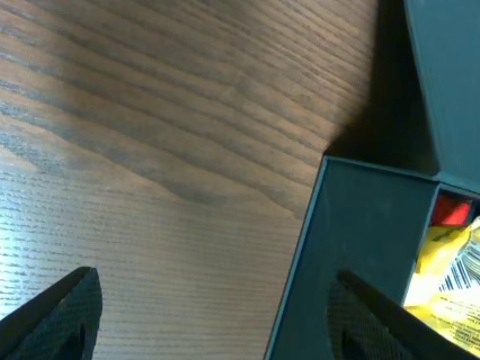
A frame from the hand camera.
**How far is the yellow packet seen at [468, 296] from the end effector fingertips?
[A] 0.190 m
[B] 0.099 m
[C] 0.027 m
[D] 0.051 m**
A

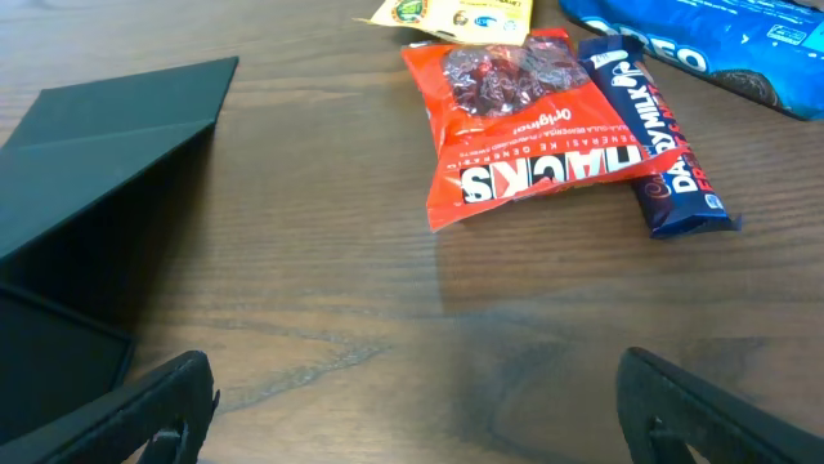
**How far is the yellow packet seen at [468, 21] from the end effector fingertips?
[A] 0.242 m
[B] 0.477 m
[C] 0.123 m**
A

